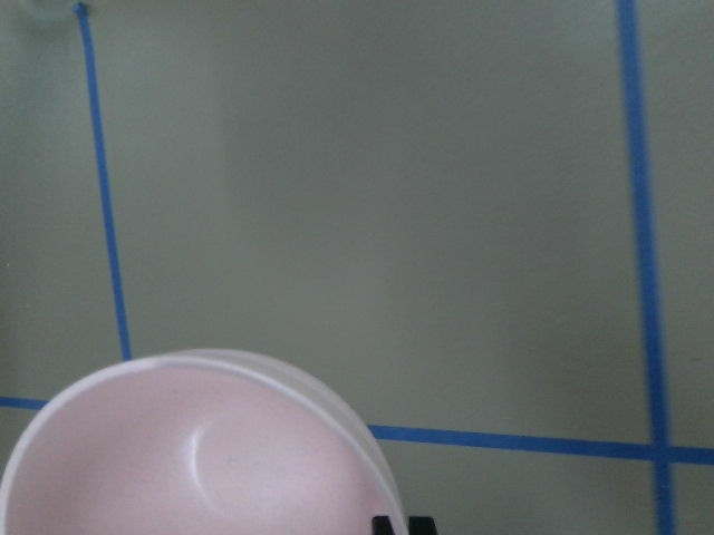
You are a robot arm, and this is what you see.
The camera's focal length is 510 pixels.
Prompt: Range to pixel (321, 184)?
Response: about 368 millimetres

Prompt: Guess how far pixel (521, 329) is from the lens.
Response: about 327 millimetres

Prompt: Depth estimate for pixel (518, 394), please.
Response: about 331 millimetres

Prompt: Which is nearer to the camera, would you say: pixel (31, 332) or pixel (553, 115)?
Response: pixel (553, 115)

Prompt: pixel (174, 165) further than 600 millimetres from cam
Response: no

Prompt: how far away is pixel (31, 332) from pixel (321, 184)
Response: about 329 millimetres

